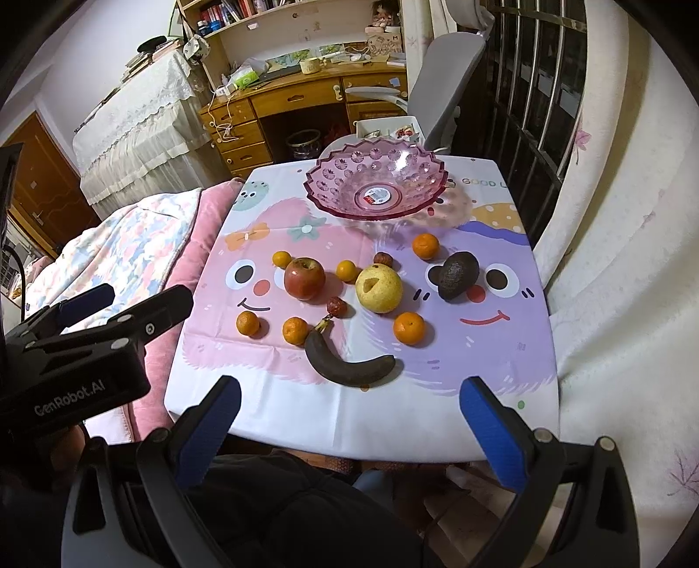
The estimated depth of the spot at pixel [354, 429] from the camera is 13 inches.
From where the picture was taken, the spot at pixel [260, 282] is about 18 inches away.
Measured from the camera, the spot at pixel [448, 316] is 15 inches away.
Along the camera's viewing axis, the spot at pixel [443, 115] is 22 inches out.
